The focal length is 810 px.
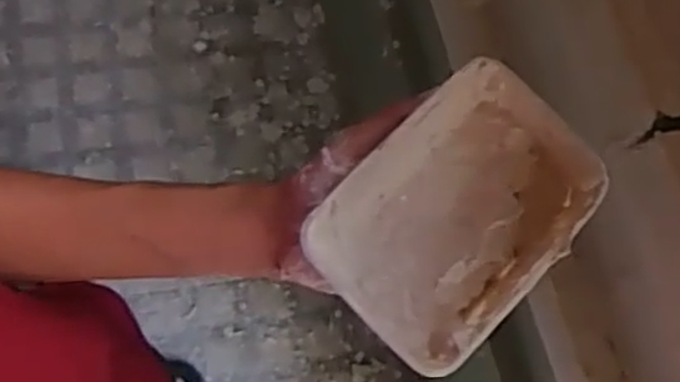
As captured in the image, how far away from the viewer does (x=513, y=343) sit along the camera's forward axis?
3.408 feet

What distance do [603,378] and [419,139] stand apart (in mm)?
422

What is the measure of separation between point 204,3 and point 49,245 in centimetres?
133.9

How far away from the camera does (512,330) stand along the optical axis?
1.028 meters

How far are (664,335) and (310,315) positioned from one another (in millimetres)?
932

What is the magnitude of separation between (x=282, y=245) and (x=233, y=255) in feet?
0.098

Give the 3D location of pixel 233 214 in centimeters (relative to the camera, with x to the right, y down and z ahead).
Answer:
(-6.2, 1.4, 47.9)

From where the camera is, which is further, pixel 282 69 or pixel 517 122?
pixel 282 69

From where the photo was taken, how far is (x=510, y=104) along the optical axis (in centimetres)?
49.0

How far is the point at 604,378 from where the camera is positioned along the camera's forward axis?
0.783 m

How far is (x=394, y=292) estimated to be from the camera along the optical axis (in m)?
0.450

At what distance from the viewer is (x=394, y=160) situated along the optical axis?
479 mm

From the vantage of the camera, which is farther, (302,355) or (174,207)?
(302,355)

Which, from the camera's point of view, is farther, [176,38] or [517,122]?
[176,38]

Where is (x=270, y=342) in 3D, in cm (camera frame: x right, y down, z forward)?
(-13.4, 29.1, 155.7)

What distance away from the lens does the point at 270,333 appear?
5.121 feet

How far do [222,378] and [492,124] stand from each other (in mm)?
1156

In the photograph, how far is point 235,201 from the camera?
1.576 feet

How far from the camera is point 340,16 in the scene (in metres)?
1.852

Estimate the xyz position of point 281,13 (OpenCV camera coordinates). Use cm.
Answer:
(-12.6, -38.2, 173.4)

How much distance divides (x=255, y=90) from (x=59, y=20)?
0.425 meters

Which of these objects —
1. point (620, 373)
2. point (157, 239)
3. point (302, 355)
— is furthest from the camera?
point (302, 355)

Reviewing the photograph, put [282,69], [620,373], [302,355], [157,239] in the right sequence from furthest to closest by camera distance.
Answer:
[282,69] → [302,355] → [620,373] → [157,239]
